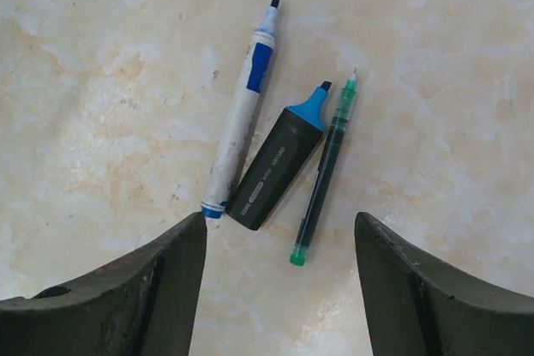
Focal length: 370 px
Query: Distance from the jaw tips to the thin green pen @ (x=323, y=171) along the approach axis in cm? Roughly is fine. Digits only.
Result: 6
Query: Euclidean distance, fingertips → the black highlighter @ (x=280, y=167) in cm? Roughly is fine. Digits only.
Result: 7
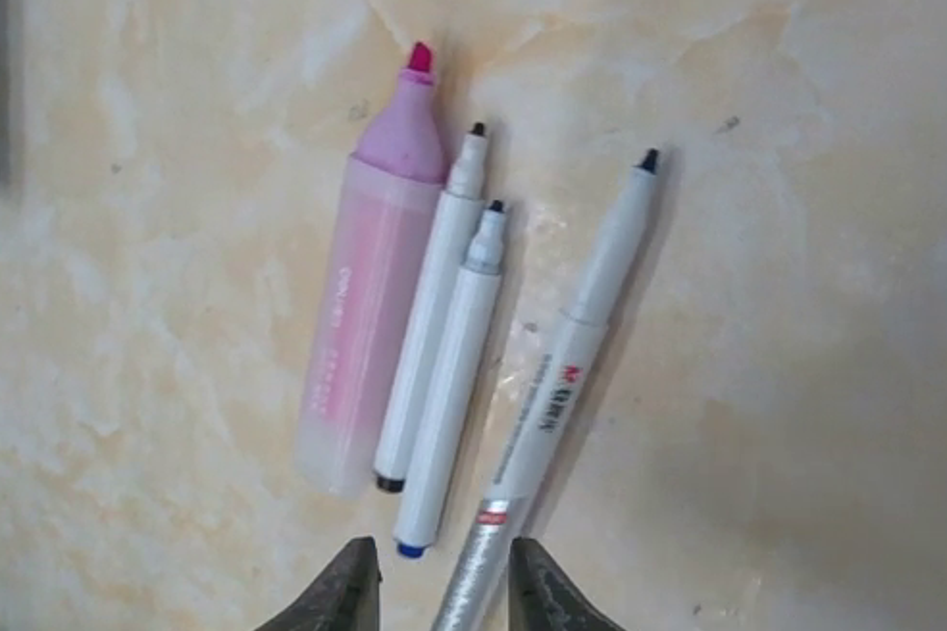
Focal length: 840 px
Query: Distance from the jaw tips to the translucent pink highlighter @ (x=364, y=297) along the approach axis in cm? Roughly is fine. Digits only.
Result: 6
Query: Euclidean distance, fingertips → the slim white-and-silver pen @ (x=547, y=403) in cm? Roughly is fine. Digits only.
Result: 4
